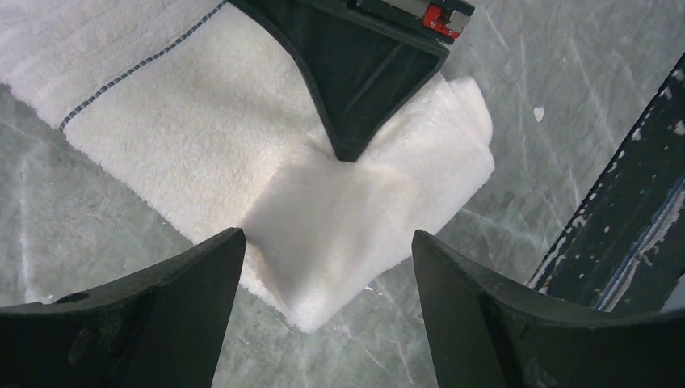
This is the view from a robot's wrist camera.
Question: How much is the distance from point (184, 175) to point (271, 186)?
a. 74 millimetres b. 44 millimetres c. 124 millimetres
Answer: b.

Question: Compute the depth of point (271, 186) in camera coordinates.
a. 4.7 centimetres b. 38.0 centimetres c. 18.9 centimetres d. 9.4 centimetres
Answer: c.

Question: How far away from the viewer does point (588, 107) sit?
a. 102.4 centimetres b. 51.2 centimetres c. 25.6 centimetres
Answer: c.

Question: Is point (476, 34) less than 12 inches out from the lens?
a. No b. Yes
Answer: b.

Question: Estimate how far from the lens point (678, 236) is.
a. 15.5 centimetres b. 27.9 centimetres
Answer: b.

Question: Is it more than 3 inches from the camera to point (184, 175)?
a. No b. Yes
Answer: b.

